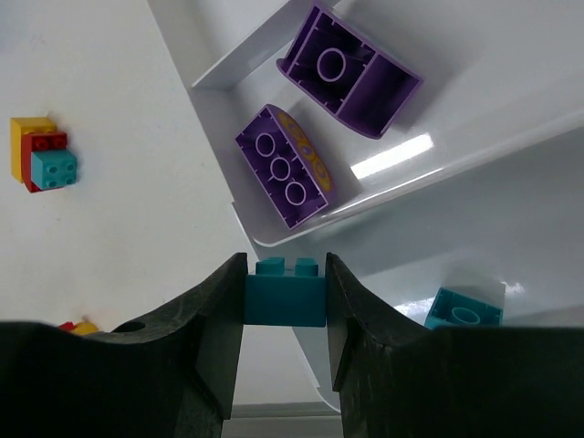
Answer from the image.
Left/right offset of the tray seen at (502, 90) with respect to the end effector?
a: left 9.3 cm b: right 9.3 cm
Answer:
b
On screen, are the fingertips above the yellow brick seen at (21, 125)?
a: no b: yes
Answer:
a
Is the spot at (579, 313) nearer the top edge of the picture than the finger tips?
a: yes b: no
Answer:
b
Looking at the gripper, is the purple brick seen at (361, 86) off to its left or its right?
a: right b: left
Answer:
a
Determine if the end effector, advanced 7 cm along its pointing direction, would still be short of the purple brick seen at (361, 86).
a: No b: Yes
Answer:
a
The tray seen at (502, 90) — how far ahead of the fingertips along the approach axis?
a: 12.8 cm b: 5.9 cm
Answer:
b
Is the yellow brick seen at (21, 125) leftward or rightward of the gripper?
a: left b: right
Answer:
a
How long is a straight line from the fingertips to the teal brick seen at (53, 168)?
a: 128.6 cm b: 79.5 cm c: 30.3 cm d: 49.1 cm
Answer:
c
